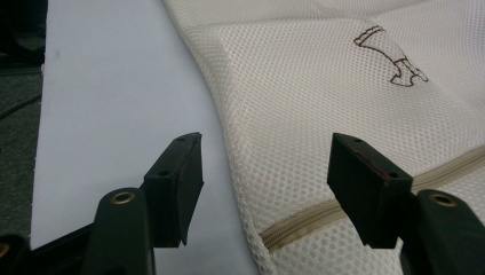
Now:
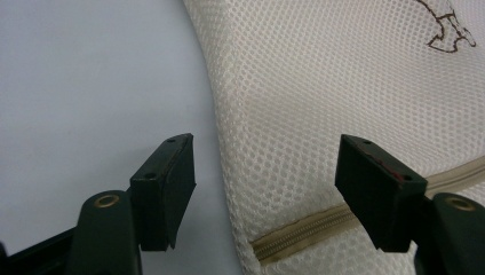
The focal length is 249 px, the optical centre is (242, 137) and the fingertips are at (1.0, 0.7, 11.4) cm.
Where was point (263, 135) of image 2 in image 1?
[264, 150]
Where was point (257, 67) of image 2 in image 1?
[255, 103]
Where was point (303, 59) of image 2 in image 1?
[291, 96]
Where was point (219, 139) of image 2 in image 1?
[227, 158]
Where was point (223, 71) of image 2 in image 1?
[229, 105]
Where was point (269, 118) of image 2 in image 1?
[267, 139]
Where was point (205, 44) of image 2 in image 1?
[213, 87]
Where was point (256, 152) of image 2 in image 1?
[259, 163]
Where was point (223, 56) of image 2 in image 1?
[229, 95]
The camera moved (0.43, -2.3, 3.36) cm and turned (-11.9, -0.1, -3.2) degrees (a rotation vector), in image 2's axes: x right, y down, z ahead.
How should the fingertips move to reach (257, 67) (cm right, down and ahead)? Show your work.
Match in image 1: (255, 103)
Lens distortion: small
With the camera's turn undone = (255, 103) rotated by (11.9, 0.1, 3.2) degrees = (260, 49)
Parallax in y = 49 − 67 = -18 px
Pixels from centre = 49 − 137 = -88 px
Depth = (focal length × move down − pixels from centre × move ahead) / parallax = (249 × (-2.3) − (-88) × 3.36) / (-18) = (-572.7 − (-295.68)) / (-18) = -277.02 / (-18) = 15.4 cm
Right of the camera = (x − centre x) × depth / focal length = (257 − 242) × 15.4 / 249 = 0.9 cm
Down from the camera = (y − centre y) × depth / focal length = (67 − 137) × 15.4 / 249 = -4.3 cm
Offset = (right, down, depth) − fingertips = (0.9, -4.3, 15.4) − (1.0, 0.7, 11.4) = (-0.1, -5.0, 4.0) cm
Between the fingers? no
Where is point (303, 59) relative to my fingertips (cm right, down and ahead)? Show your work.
Match in image 1: (291, 96)
Lens distortion: small
With the camera's turn undone = (291, 96) rotated by (11.9, 0.1, 3.2) degrees = (298, 43)
Parallax in y = 43 − 59 = -16 px
Pixels from centre = 43 − 137 = -94 px
Depth = (focal length × move down − pixels from centre × move ahead) / parallax = (249 × (-2.3) − (-94) × 3.36) / (-16) = (-572.7 − (-315.84)) / (-16) = -256.86 / (-16) = 16.1 cm
Right of the camera = (x − centre x) × depth / focal length = (303 − 242) × 16.1 / 249 = 3.9 cm
Down from the camera = (y − centre y) × depth / focal length = (59 − 137) × 16.1 / 249 = -5.0 cm
Offset = (right, down, depth) − fingertips = (3.9, -5.0, 16.1) − (1.0, 0.7, 11.4) = (2.9, -5.7, 4.7) cm
Between the fingers? no
